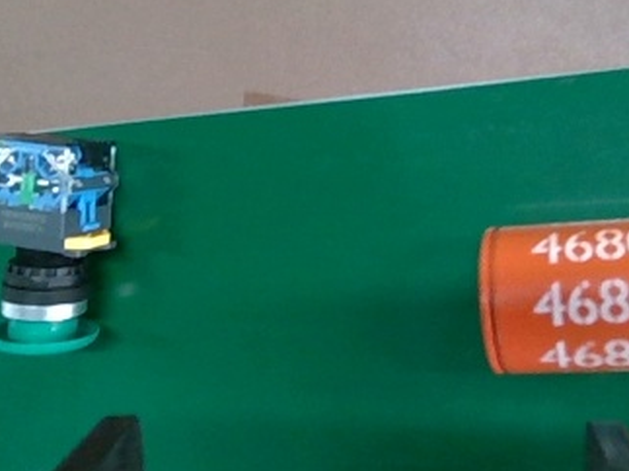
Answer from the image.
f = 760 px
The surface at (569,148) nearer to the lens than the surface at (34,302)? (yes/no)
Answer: yes
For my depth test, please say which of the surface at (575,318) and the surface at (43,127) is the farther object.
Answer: the surface at (43,127)
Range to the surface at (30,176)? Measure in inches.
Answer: roughly 11.1 inches
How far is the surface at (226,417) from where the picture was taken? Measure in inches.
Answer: roughly 11.6 inches
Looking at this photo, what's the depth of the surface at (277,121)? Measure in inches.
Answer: roughly 10.8 inches
